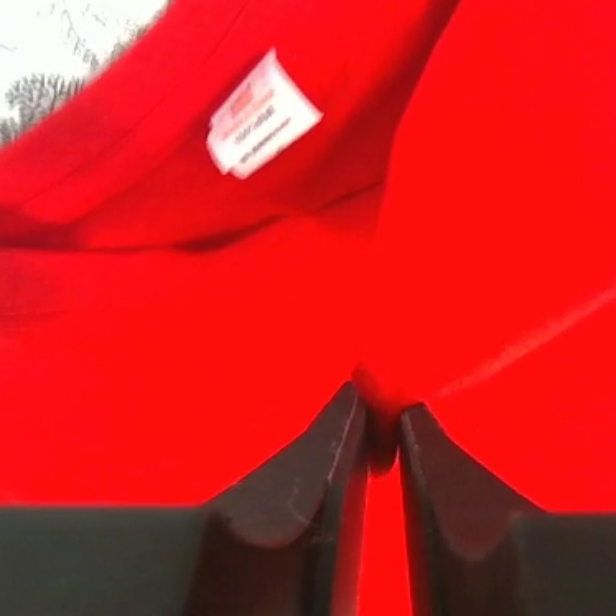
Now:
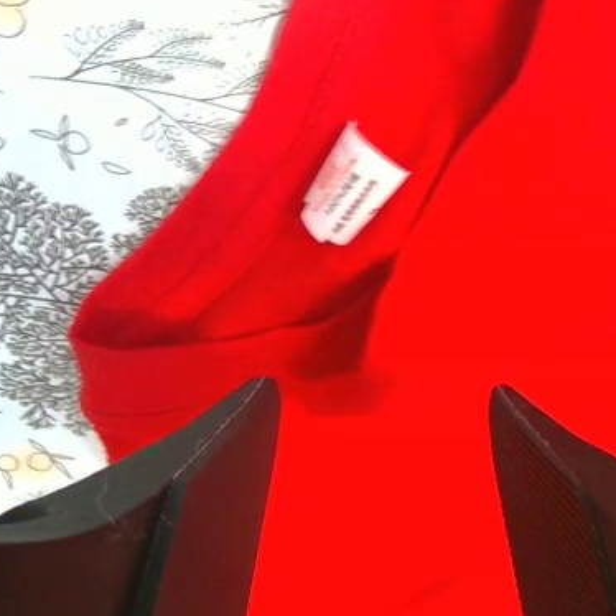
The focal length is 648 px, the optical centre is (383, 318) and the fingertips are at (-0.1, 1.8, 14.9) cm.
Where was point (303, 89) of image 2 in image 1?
[227, 6]
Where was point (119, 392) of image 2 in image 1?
out of view
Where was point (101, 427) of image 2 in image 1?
out of view
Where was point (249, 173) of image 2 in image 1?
[153, 83]
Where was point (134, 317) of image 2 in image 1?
[1, 212]
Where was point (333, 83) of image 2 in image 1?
[259, 7]
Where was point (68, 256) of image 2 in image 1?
out of view
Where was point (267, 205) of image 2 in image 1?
[168, 119]
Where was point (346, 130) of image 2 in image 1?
[266, 59]
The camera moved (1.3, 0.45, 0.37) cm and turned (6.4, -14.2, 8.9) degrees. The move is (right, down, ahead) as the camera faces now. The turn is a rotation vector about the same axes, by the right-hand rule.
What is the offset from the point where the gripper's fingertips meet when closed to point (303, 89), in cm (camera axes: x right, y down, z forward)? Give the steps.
Match in image 1: (227, 6)
Lens distortion: small
Without the rotation = (227, 6) rotated by (-6.4, 14.2, -8.9) degrees = (356, 113)
Parallax in x = 356 - 303 = 53 px
Pixels from centre = 356 - 383 = -27 px
Depth = (focal length * move right - pixels from centre * move ahead) / parallax = (648 * 1.3 - (-27) * 0.37) / 53 = (842.4 - (-9.99)) / 53 = 852.39 / 53 = 16.1 cm
Right of the camera = (x - centre x) * depth / focal length = (303 - 383) * 16.1 / 648 = -2.0 cm
Down from the camera = (y - centre y) * depth / focal length = (89 - 318) * 16.1 / 648 = -5.7 cm
Offset = (right, down, depth) - fingertips = (-2.0, -5.7, 16.1) - (-0.1, 1.8, 14.9) = (-1.9, -7.5, 1.2) cm
Between the fingers? no
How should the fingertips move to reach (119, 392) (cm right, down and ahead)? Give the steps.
Match in image 1: out of view, so can't triangulate
Depth: about 17.2 cm
Right of the camera = (x - centre x) * depth / focal length = (119 - 383) * 17.2 / 648 = -7.0 cm
Down from the camera = (y - centre y) * depth / focal length = (392 - 318) * 17.2 / 648 = 2.0 cm
Offset = (right, down, depth) - fingertips = (-7.0, 2.0, 17.2) - (-0.1, 1.8, 14.9) = (-6.9, 0.2, 2.3) cm
Between the fingers? no
